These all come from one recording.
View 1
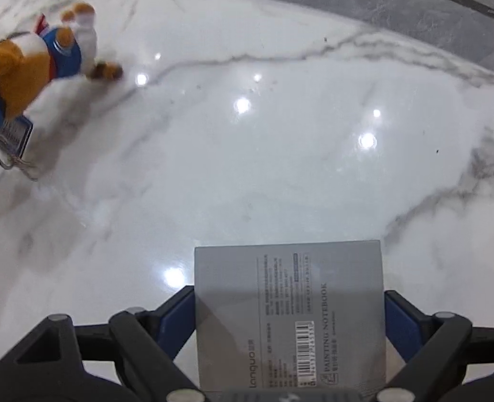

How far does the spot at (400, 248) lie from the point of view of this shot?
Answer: Maybe 20 centimeters.
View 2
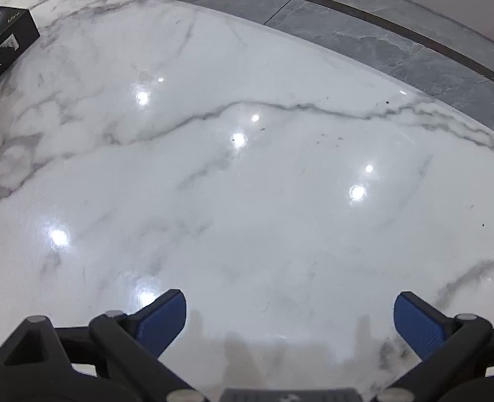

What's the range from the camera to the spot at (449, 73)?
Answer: 86 centimeters, roughly.
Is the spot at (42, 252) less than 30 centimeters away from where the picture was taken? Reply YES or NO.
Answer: YES.
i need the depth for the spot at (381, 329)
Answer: It's 20 centimeters away.
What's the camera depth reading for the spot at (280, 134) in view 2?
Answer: Maybe 27 centimeters.
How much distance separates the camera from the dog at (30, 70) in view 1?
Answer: Looks like 20 centimeters.
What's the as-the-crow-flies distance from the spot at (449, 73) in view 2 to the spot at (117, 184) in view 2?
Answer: Close to 97 centimeters.
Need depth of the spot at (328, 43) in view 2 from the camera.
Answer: Maybe 91 centimeters.
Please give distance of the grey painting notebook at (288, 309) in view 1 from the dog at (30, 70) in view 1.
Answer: Around 22 centimeters.
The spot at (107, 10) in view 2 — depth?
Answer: Estimated at 37 centimeters.
